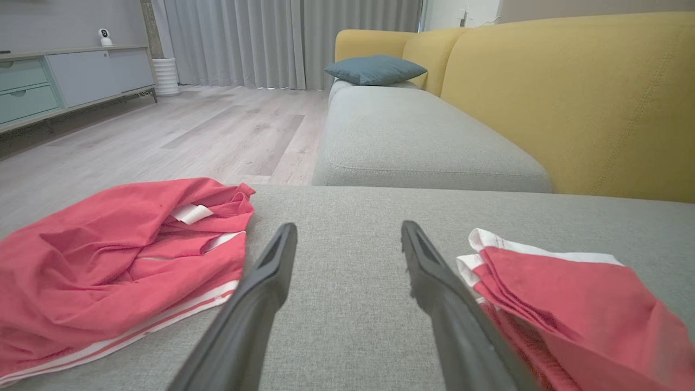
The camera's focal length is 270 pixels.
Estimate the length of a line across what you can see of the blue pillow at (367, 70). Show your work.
True size ≈ 65.6 cm
Edge pixels: (324, 70), (426, 70)
Size in pixels = 426 - 324 = 102 px
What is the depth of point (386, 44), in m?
2.469
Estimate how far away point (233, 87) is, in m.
3.497
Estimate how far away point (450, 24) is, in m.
2.170
